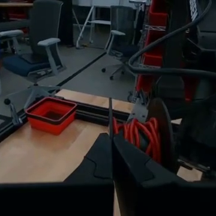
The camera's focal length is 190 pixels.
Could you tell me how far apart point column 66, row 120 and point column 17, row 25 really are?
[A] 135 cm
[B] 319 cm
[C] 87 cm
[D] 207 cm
[B]

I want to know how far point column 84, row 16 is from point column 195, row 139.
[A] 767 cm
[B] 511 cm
[B]

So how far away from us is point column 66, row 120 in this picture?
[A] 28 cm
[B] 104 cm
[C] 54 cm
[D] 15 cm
[C]

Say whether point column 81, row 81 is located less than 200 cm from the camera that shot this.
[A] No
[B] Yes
[A]

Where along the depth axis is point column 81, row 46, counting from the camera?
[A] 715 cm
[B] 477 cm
[B]

